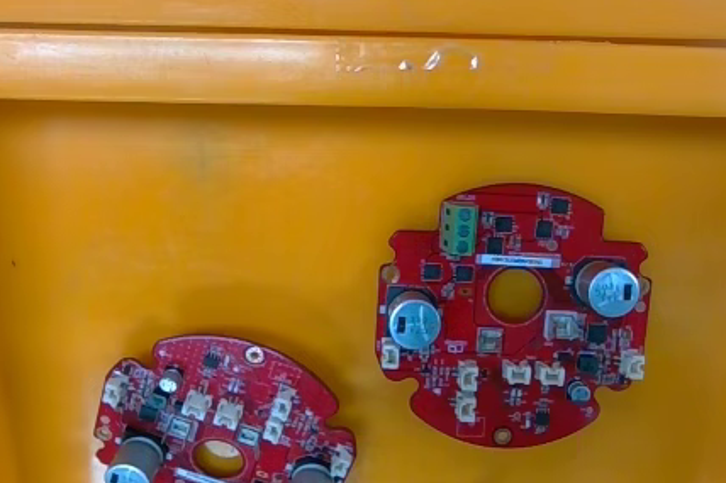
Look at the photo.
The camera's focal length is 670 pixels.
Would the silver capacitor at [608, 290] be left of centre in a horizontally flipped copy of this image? Yes
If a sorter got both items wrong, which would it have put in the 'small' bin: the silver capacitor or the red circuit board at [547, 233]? The red circuit board
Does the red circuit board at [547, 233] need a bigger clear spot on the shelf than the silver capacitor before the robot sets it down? Yes
